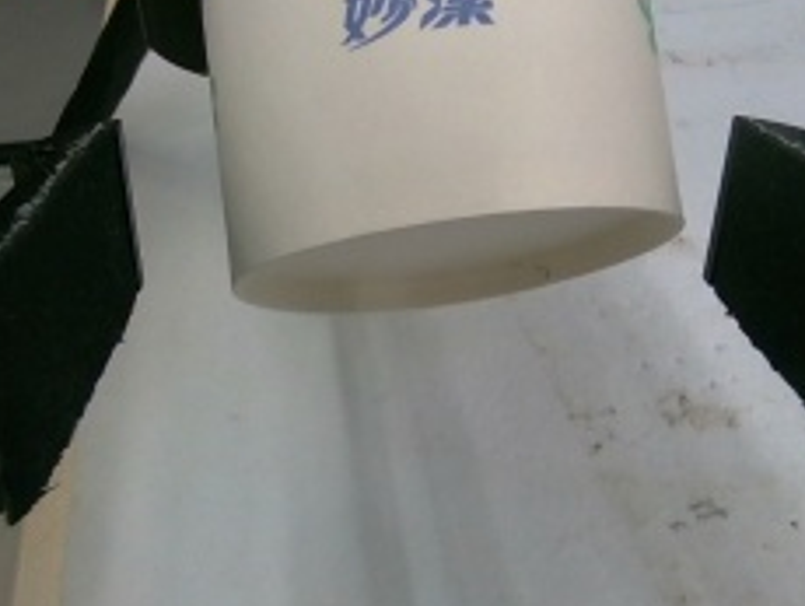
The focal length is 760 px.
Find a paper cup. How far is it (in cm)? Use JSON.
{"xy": [442, 117], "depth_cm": 7.3}
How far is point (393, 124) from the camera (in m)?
0.073
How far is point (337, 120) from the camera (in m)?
0.075
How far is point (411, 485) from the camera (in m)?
0.204
